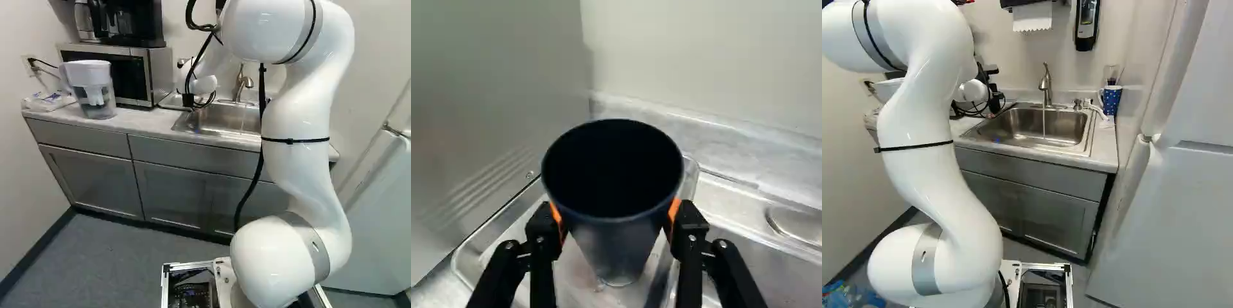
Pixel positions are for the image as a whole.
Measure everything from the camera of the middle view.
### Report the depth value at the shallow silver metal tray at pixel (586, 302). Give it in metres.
About 0.191 metres.

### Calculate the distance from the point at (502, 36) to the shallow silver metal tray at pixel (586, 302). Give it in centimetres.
About 30.0 centimetres.

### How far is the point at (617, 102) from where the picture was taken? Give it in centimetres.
About 37.8 centimetres.

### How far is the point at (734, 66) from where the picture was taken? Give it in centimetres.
About 27.7 centimetres.

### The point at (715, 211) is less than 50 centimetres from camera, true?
Yes.

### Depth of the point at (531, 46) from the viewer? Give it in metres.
About 0.210 metres.

